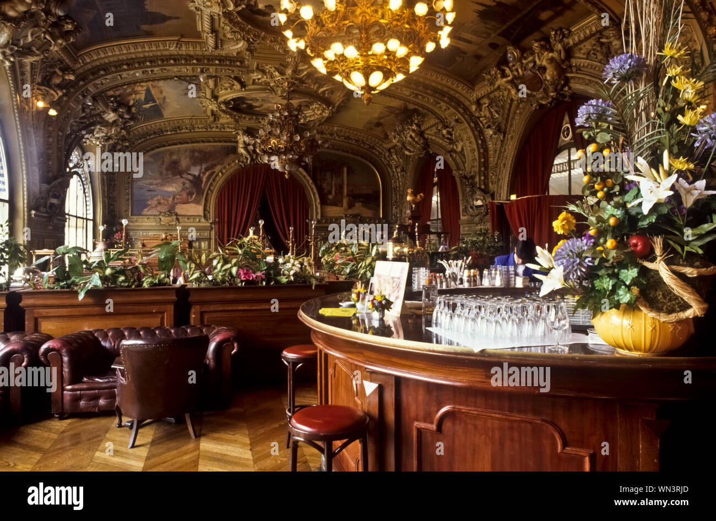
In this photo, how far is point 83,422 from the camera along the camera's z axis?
3941 millimetres

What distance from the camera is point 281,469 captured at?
3.04 metres

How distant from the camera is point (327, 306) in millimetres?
3232

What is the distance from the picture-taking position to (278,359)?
530cm

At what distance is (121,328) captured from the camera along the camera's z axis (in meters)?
4.73

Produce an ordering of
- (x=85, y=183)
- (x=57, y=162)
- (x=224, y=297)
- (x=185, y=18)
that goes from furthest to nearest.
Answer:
(x=85, y=183), (x=57, y=162), (x=185, y=18), (x=224, y=297)

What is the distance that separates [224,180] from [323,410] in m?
13.9

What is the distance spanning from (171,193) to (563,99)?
39.2ft

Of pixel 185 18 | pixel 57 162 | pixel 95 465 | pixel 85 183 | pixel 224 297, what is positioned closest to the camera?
pixel 95 465

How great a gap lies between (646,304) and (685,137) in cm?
59

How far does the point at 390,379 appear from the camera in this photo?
6.84 feet

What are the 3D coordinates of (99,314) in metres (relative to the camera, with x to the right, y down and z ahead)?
(-2.80, 0.59, 4.77)

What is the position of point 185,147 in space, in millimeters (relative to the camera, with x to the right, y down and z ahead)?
(-5677, -3712, 14500)

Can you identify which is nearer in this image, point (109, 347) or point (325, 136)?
point (109, 347)

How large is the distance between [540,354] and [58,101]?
35.1ft

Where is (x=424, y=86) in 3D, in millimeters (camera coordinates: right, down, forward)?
(1450, -3814, 9633)

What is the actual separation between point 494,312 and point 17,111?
10141 millimetres

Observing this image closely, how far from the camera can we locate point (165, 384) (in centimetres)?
346

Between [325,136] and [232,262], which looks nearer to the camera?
[232,262]

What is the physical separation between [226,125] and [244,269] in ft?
31.9

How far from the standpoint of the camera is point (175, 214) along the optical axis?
14.5 meters
